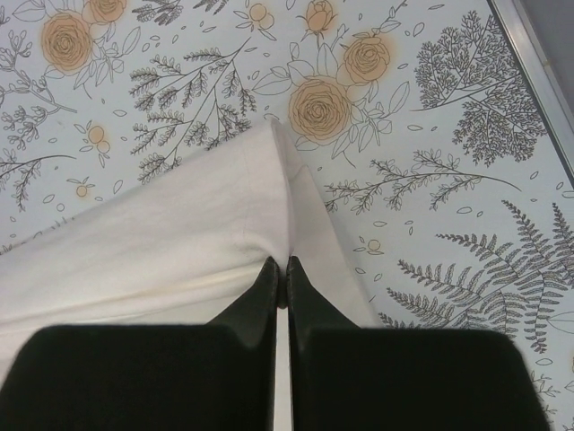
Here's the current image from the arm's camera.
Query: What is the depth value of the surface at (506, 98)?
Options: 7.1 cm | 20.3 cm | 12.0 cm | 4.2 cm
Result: 20.3 cm
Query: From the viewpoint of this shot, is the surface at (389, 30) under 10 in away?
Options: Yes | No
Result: Yes
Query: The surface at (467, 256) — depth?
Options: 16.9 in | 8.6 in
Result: 8.6 in
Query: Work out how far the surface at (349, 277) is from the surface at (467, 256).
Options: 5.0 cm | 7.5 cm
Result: 7.5 cm
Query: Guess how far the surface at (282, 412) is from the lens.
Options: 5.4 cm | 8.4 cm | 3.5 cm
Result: 8.4 cm
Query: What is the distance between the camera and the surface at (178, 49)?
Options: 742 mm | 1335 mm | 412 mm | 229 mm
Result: 229 mm
